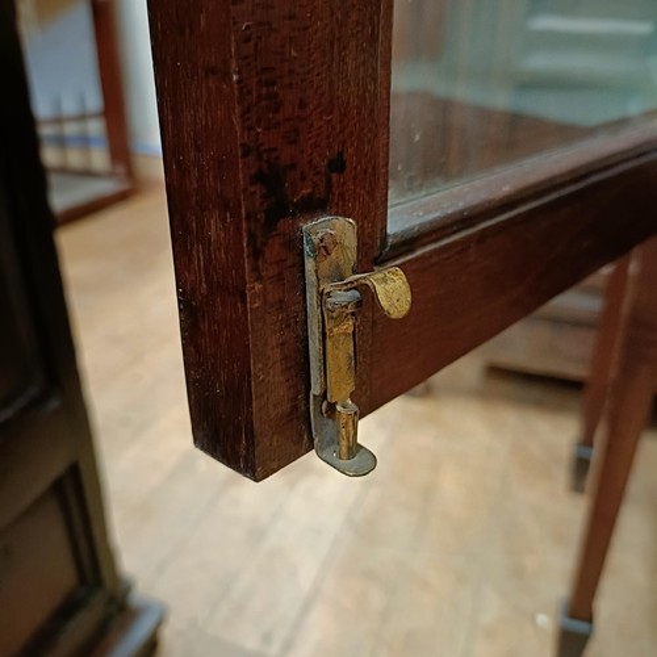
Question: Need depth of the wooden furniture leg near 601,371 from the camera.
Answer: 171.7 centimetres.

